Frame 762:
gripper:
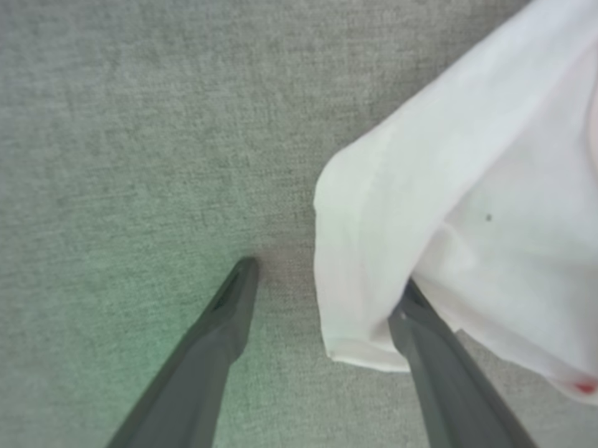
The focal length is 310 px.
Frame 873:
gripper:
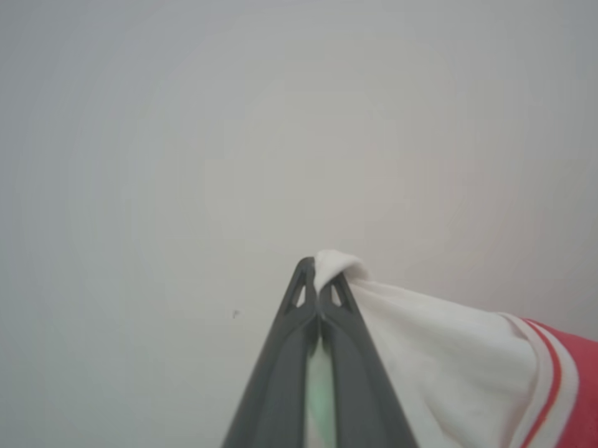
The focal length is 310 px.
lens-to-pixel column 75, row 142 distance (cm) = 34.6
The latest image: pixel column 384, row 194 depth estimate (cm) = 36.3
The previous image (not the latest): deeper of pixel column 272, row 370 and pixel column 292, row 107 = pixel column 272, row 370
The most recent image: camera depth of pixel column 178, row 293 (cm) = 36.8
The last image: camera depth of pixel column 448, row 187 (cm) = 36.6
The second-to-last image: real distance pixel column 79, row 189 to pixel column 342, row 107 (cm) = 7.3
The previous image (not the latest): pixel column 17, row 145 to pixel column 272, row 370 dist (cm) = 9.7
